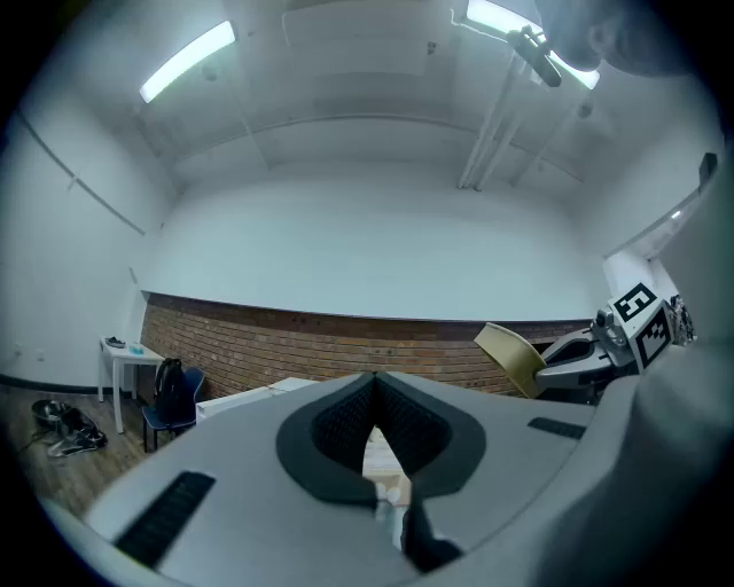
(1) What's the range from the camera to the spot at column 489, row 187 in centimetres?
Solution: 159 cm
(2) What's the distance to the container at pixel column 513, row 354 from the camera position in centimetres?
Solution: 19 cm
(3) Tell me how far into the scene the spot at column 491, row 370 sits, measured from the camera. Measure in centimetres.
Solution: 115 cm
(4) Tell me how far into the scene the spot at column 275, row 345 sits, measured from the camera. Measure in centimetres.
Solution: 122 cm
(5) What distance separates the spot at column 428, row 354 from the camera in centimetres?
Solution: 120 cm
(6) I want the one farther from the camera, the spot at column 218, row 242 or the spot at column 510, row 308.
Solution: the spot at column 218, row 242
(7) the depth at the spot at column 384, row 342 in centimetres?
Solution: 123 cm
(8) How far is the spot at column 384, row 342 away from the container at pixel column 513, row 354 in centimetres?
Solution: 109 cm
